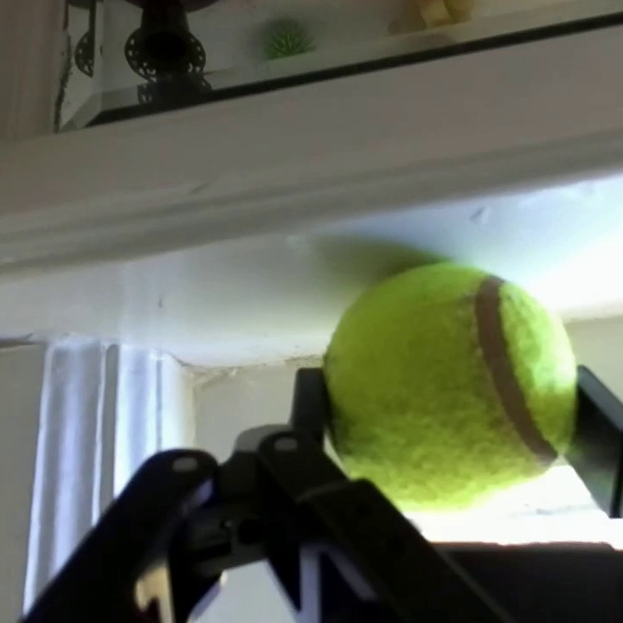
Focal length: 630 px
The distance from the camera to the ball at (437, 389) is 14 cm.
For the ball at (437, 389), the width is 6 cm.
